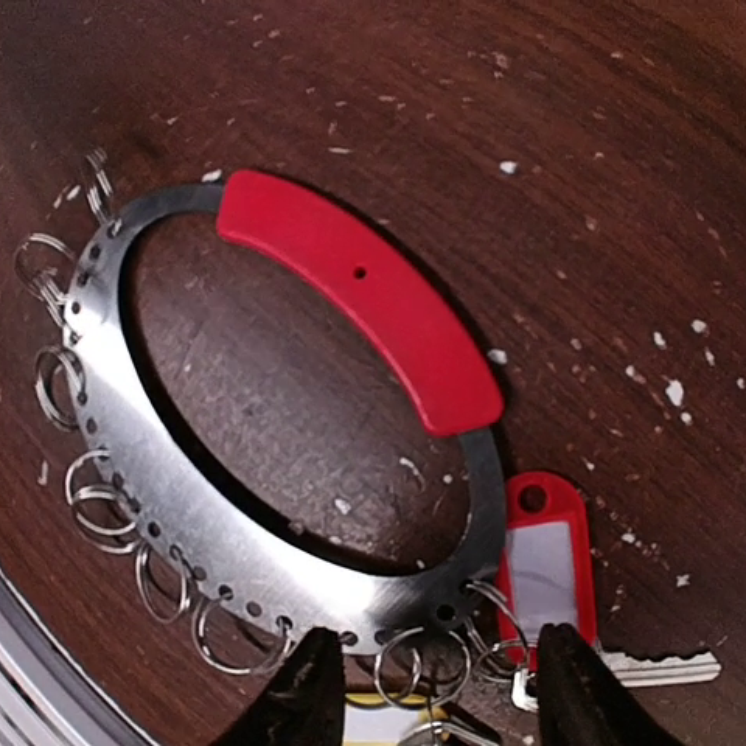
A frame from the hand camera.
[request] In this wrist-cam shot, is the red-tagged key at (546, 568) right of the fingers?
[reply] yes
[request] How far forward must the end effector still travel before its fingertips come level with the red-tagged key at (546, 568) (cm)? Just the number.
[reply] 1.9
